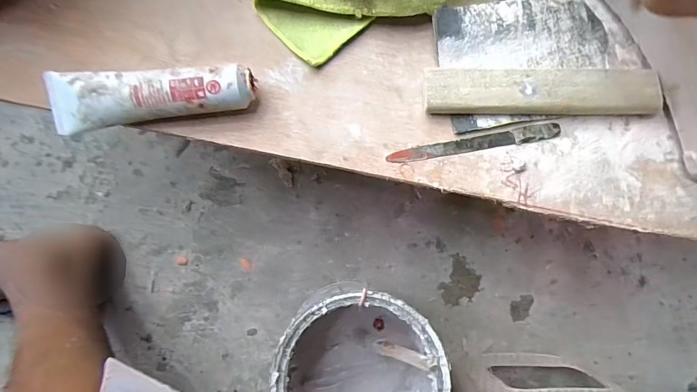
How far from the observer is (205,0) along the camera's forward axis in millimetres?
347

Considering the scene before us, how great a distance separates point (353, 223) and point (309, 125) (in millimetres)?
274

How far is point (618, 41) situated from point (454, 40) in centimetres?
15.5

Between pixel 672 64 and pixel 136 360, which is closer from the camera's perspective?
pixel 672 64

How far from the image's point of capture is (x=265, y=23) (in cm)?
33.6

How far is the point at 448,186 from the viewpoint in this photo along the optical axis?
31.6 centimetres

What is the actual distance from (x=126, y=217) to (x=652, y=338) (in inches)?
31.75

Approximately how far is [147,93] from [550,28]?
1.139 ft

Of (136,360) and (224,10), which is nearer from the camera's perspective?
(224,10)

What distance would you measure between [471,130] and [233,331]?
0.432 m

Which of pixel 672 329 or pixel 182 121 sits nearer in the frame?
pixel 182 121

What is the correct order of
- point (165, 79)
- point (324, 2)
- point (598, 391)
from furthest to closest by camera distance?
point (598, 391), point (324, 2), point (165, 79)

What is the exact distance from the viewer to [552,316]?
55.7 cm

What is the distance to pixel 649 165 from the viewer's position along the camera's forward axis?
1.053ft

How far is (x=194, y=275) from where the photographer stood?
549 mm

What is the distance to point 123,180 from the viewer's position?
1.893ft

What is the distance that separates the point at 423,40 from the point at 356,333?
0.380 meters

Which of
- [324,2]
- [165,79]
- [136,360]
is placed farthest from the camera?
[136,360]

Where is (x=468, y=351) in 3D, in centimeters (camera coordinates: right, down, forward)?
(17.6, 22.7, 54.4)

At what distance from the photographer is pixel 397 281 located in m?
0.563

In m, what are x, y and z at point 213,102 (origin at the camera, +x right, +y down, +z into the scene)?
(-0.108, -0.075, 0.299)

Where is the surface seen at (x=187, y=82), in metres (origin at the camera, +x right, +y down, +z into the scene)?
(-0.126, -0.089, 0.292)

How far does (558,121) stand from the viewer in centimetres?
32.5
